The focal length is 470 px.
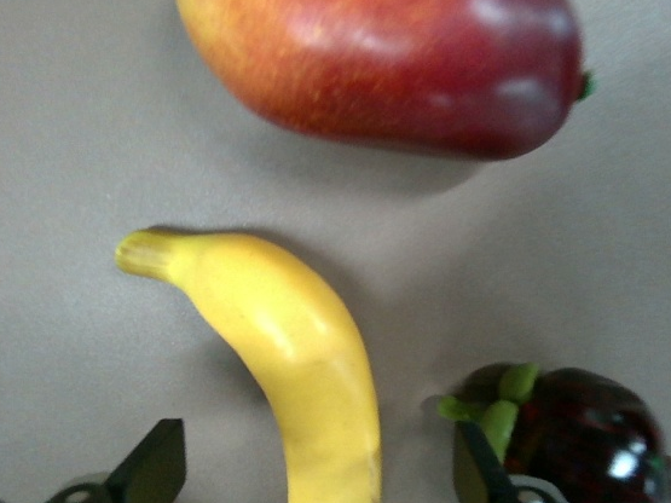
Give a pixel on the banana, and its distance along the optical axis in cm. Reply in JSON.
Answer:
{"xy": [296, 375], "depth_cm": 15.0}

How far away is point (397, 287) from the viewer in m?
0.182

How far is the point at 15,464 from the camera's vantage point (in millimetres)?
194

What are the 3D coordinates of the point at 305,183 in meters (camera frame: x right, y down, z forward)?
(-0.011, -0.025, 0.178)

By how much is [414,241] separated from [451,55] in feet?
0.248

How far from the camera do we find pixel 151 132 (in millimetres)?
176

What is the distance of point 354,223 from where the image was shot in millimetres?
179

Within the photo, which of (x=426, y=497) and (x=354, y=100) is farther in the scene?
(x=426, y=497)

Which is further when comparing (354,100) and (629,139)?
(629,139)

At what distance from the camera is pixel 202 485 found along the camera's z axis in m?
0.194

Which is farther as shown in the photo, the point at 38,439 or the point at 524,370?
the point at 38,439

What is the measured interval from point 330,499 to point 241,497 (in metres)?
0.060

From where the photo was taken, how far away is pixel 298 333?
0.493 ft

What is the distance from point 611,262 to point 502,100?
0.093m

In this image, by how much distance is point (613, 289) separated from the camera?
179 millimetres

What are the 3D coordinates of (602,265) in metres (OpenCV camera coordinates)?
(0.104, 0.005, 0.178)

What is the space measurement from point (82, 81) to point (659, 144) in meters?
0.214

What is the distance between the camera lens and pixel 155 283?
18.4 cm
